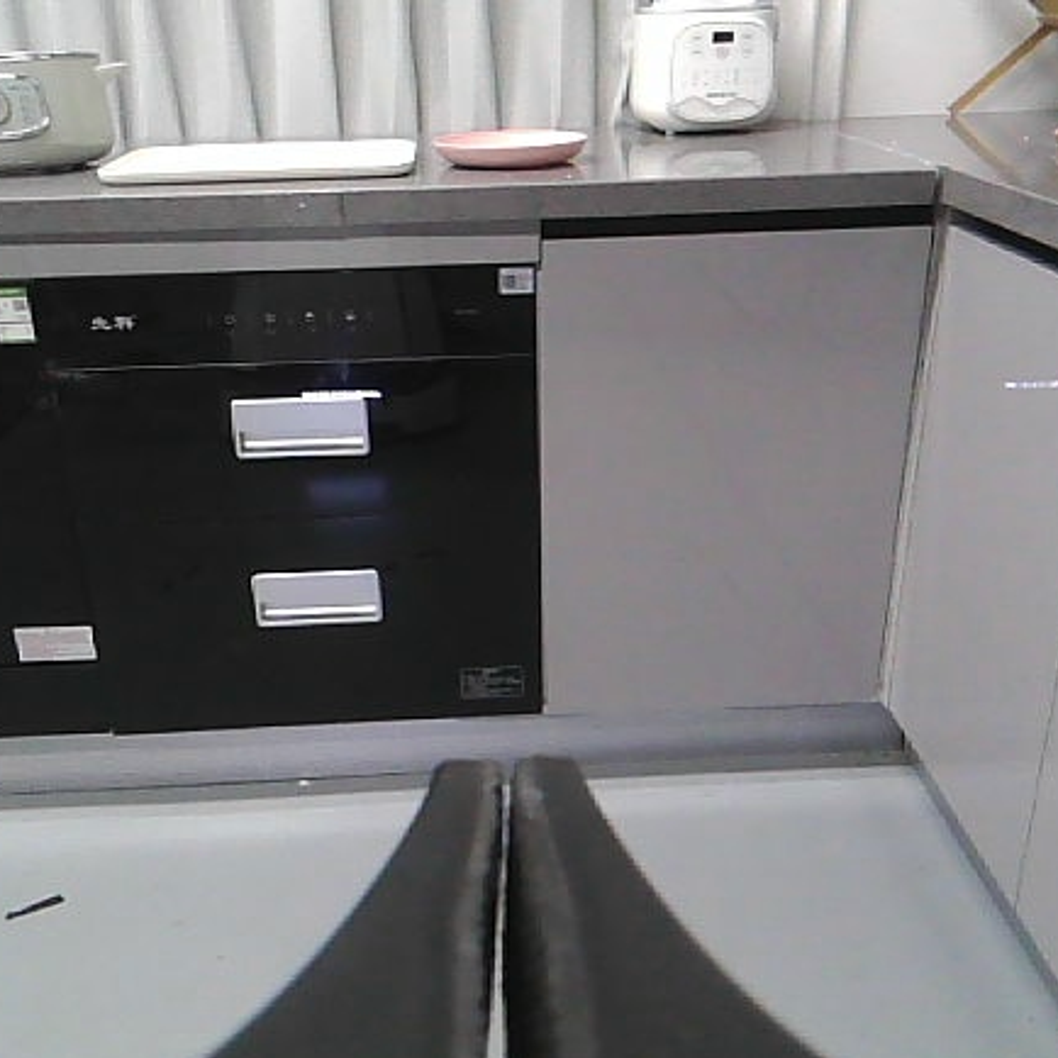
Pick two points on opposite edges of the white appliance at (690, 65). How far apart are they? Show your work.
True span ≈ 20.3 cm
Edge pixels: (632, 65), (773, 65)
Span in pixels = 773 - 632 = 141 px
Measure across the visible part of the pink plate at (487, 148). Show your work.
True span ≈ 17.7 cm
Edge pixels: (437, 148), (581, 148)
Span in pixels = 581 - 437 = 144 px
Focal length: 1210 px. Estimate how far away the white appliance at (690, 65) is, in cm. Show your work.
Distance = focal length × true span / span in pixels = 1210 × 20.3 / 141 = 174.2 cm
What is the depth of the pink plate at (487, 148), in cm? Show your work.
Distance = focal length × true span / span in pixels = 1210 × 17.7 / 144 = 148.7 cm
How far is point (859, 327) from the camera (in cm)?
145.4
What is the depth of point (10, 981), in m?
1.389
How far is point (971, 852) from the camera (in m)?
1.447
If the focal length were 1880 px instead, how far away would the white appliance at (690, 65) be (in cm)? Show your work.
Distance = focal length × true span / span in pixels = 1880 × 20.3 / 141 = 270.7 cm
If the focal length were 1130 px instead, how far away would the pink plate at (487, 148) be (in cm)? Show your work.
Distance = focal length × true span / span in pixels = 1130 × 17.7 / 144 = 138.9 cm
